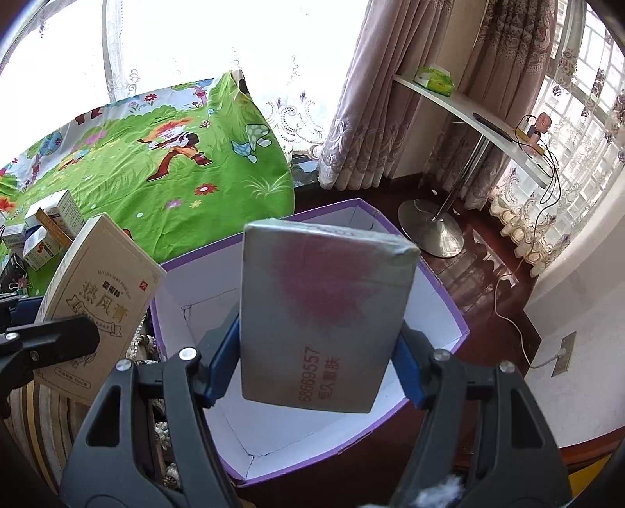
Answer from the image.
How far apart are the point at (213,366) and the point at (318,121) in real space, point to point?
1) 69.5 cm 2) 114.9 cm

2) 114.9 cm

The point at (496,227): less than 200 cm from camera?
1) Yes 2) No

1) Yes

If I'm looking through this camera, how far away is the point at (204,234)?
1) 15.6 cm 2) 27.3 cm 3) 8.9 cm 4) 5.1 cm

2) 27.3 cm

Say whether the point at (316,199) is located less than 65 cm from the camera that shot this.
1) No 2) Yes

1) No

At what distance from the camera does the point at (318,121) appear?
1) 103.8 cm 2) 220.5 cm

1) 103.8 cm

